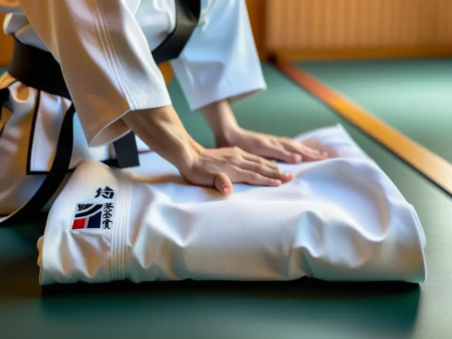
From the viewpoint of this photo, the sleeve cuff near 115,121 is 129.0cm away.
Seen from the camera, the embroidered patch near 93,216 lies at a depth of 119.3cm.
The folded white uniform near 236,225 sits 116.3cm from the camera.
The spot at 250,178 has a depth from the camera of 135.0cm.
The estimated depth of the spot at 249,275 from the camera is 115.4cm.
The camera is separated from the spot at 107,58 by 124.8cm.
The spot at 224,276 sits 115.6cm from the camera.
